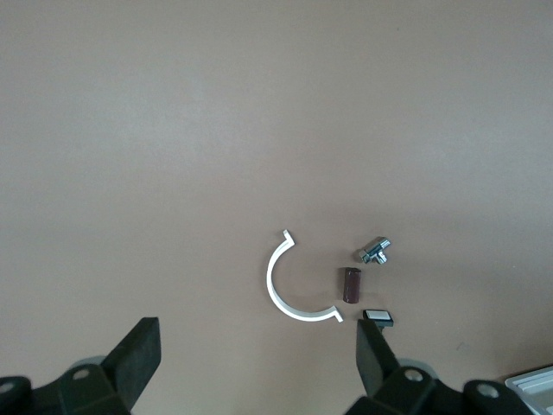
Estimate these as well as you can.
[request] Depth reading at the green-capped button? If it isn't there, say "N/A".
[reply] N/A
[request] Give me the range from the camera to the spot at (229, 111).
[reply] 600 millimetres.
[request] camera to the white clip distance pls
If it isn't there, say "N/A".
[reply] 632 millimetres.
